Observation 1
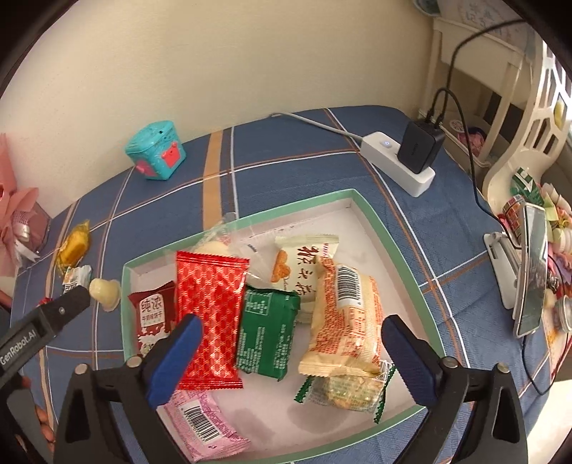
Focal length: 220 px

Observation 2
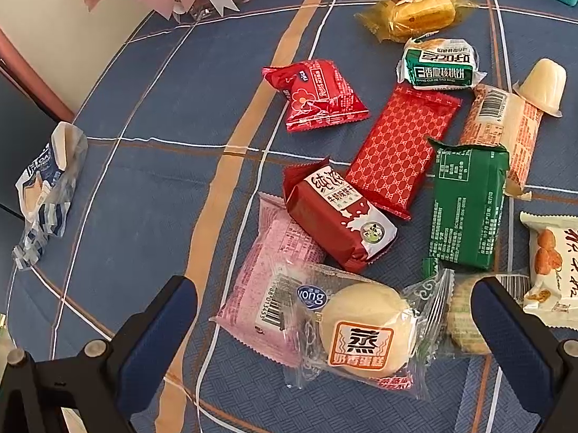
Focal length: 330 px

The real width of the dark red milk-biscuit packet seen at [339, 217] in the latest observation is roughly 4 centimeters.
